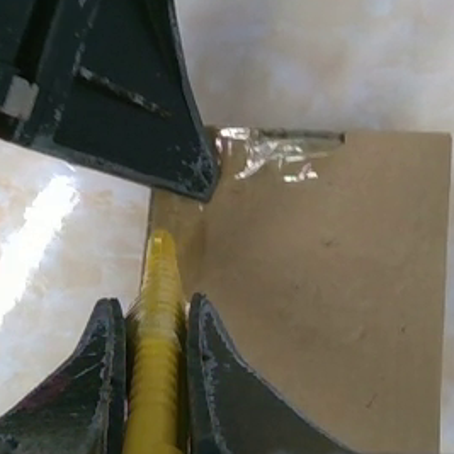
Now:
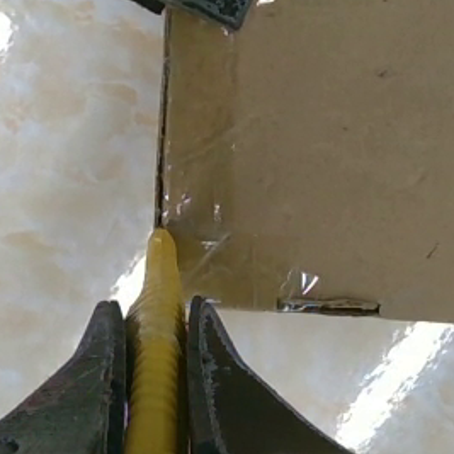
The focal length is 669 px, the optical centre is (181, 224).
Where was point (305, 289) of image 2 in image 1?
hidden
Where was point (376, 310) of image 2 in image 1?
out of view
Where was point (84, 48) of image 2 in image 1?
[102, 228]
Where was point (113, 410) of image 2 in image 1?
on the gripper
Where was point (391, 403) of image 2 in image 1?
out of view
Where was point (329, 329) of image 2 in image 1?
out of view
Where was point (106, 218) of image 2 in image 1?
hidden
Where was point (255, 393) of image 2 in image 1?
on the gripper
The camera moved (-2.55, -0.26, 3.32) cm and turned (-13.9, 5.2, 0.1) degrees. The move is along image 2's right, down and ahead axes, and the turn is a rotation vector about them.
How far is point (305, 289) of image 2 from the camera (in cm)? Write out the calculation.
Match in image 1: hidden, so can't triangulate
Depth by eye ≈ 19.7 cm
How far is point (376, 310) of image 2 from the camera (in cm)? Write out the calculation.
Match in image 1: out of view, so can't triangulate
Depth by eye ≈ 19.6 cm
